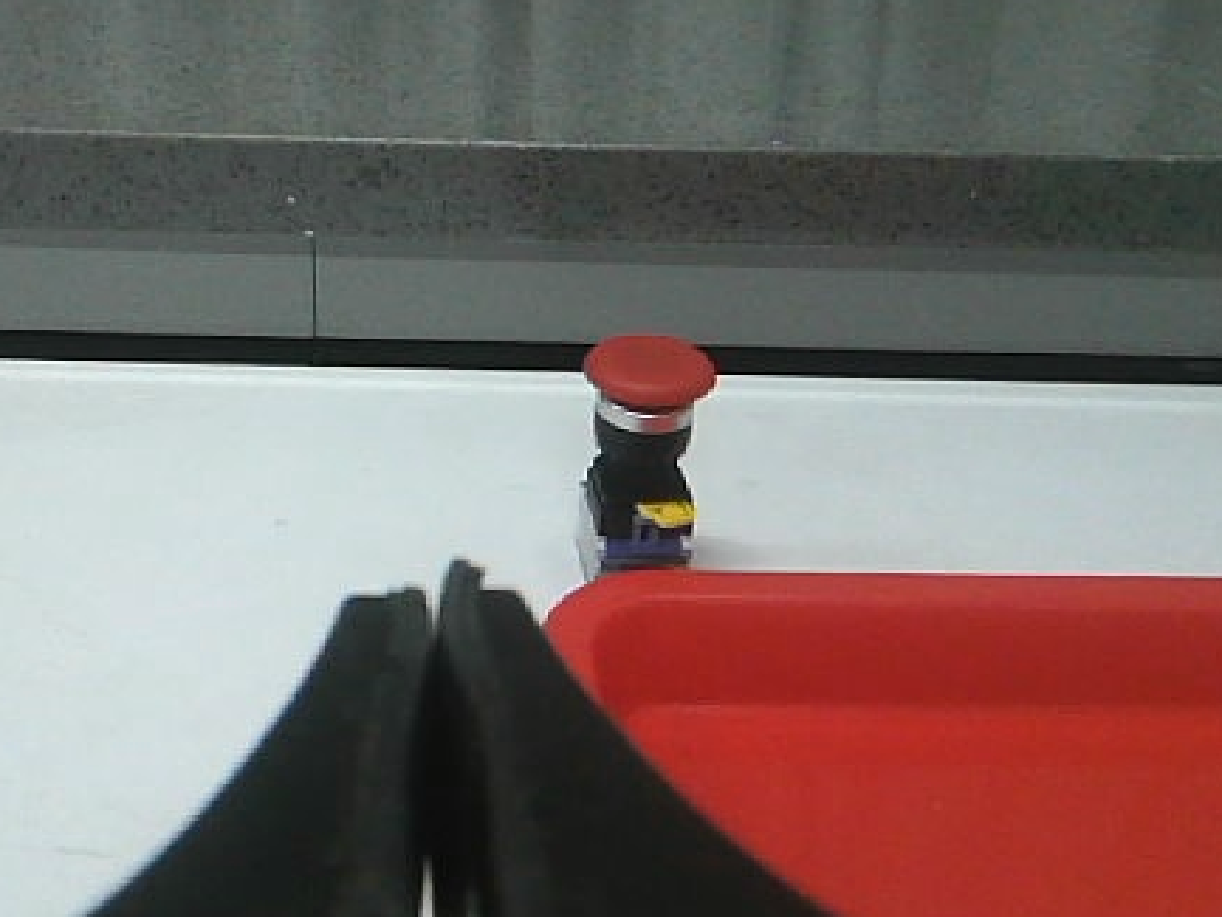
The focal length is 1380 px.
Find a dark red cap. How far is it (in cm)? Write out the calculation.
Location: (642, 371)
Edge pixels: (585, 373), (715, 373)
Size in pixels = 715 - 585 = 130 px
Actual size ~ 3.7 cm
Depth = focal length * actual size / size in pixels = 1380 * 3.7 / 130 = 39.3 cm
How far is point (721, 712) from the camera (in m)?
0.379
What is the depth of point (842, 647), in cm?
37.9
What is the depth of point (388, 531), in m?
0.462
